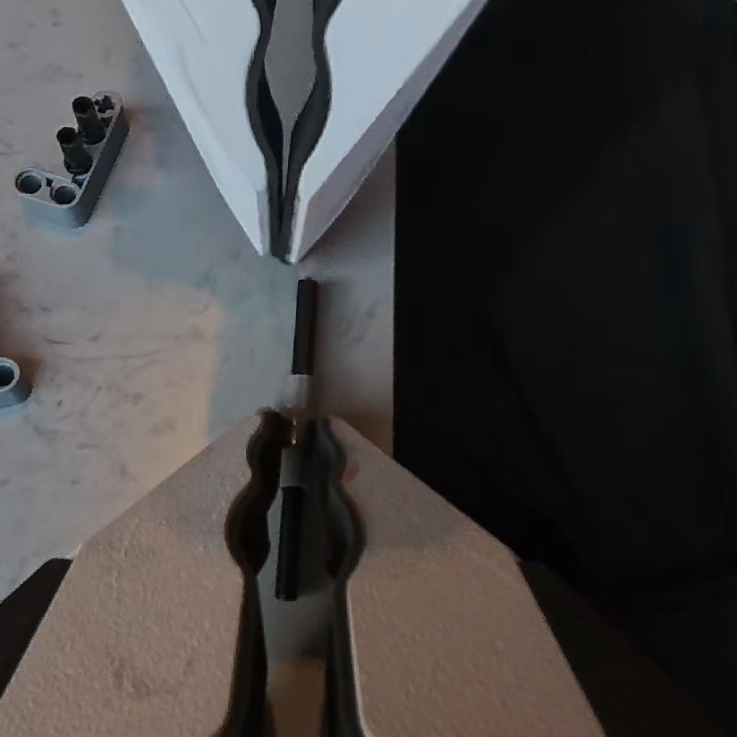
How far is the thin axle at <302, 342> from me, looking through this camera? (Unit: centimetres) 16
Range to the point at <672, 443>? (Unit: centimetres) 28
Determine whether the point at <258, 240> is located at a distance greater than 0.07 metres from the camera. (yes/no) Yes
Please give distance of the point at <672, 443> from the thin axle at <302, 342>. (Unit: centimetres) 18
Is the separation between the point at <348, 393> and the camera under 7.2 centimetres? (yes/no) No
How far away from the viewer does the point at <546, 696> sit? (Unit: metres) 0.07
